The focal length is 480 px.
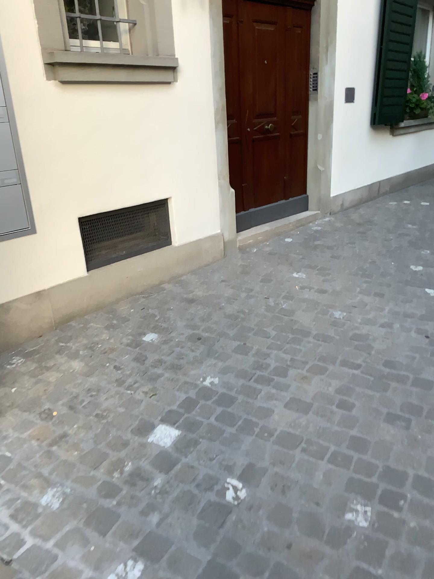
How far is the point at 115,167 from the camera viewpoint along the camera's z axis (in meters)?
3.04

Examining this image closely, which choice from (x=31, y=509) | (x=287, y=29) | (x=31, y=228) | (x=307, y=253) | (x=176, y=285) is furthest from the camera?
(x=287, y=29)

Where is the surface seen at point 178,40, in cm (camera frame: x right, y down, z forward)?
(-26, -167, 330)

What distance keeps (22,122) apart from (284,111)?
2.76m

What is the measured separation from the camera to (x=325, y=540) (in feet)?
4.85

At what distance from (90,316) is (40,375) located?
2.22 feet

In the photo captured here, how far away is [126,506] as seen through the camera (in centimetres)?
164

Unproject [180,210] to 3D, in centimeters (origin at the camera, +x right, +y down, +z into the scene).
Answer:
(-26, -55, 359)

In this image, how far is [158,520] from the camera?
1580mm

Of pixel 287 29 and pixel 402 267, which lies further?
pixel 287 29

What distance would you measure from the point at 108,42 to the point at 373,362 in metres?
2.71

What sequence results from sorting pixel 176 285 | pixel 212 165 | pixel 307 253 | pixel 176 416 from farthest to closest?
pixel 307 253 → pixel 212 165 → pixel 176 285 → pixel 176 416

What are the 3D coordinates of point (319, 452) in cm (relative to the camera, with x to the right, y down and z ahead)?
(39, 65, 184)

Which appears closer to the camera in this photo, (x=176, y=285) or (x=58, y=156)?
(x=58, y=156)

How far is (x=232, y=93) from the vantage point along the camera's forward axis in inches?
159

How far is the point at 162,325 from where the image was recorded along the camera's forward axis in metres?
2.90

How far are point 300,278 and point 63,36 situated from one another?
217 centimetres

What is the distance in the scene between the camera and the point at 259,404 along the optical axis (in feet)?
6.97

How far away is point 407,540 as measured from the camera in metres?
1.47

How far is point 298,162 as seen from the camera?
4.89 meters

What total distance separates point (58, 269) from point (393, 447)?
2046mm

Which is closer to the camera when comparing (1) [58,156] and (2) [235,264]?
(1) [58,156]

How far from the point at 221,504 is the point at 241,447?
281 millimetres
